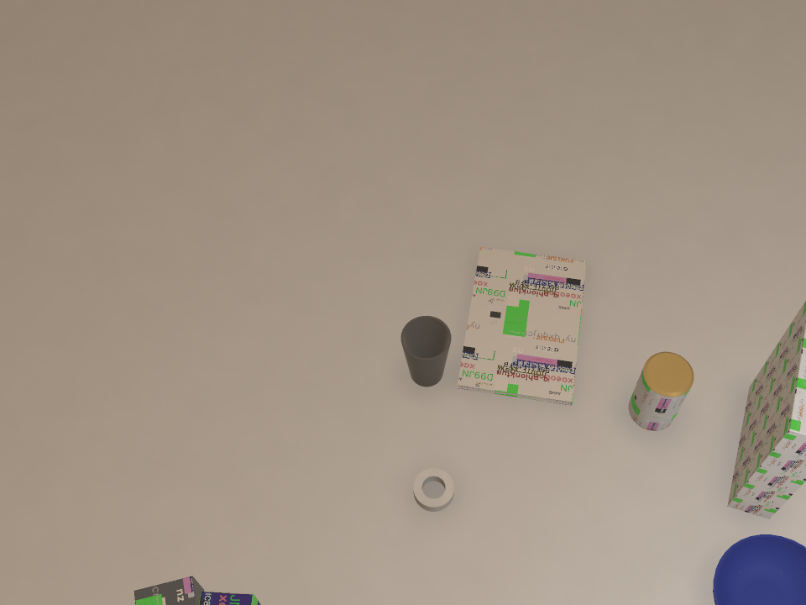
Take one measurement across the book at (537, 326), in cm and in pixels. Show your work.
Real size: about 16.5 cm
Edge pixels: (468, 317), (579, 333)
Size in the image = sqrt((579 - 468)^2 + (333 - 317)^2) = 112 px
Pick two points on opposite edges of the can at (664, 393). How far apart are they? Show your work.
Real size: about 6.4 cm
Edge pixels: (638, 380), (682, 402)
Size in the image = sqrt((682 - 638)^2 + (402 - 380)^2) = 49 px
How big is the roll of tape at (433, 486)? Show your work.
Real size: about 5.8 cm
Edge pixels: (433, 468), (433, 511)
Size in the image = 511 - 468 = 43 px
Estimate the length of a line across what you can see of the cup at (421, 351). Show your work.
Real size: about 6.3 cm
Edge pixels: (404, 351), (447, 351)
Size in the image = 447 - 404 = 43 px
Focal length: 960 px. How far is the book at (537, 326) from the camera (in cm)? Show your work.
Distance = focal length * real size / size in the image = 960 * 16.5 / 112 = 141.4 cm
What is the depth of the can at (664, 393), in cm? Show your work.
Distance = focal length * real size / size in the image = 960 * 6.4 / 49 = 125.4 cm
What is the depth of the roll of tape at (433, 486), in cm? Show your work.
Distance = focal length * real size / size in the image = 960 * 5.8 / 43 = 129.5 cm
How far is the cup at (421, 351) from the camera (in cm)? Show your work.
Distance = focal length * real size / size in the image = 960 * 6.3 / 43 = 140.7 cm
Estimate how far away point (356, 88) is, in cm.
169.4
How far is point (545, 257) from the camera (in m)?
1.49
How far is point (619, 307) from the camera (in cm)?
145.3
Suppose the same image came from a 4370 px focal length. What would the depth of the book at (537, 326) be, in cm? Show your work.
Distance = focal length * real size / size in the image = 4370 * 16.5 / 112 = 643.8 cm
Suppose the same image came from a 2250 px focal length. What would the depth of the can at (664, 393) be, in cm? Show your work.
Distance = focal length * real size / size in the image = 2250 * 6.4 / 49 = 293.9 cm
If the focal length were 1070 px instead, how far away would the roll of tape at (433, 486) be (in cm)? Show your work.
Distance = focal length * real size / size in the image = 1070 * 5.8 / 43 = 144.3 cm
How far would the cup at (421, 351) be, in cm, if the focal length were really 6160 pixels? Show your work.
Distance = focal length * real size / size in the image = 6160 * 6.3 / 43 = 902.5 cm
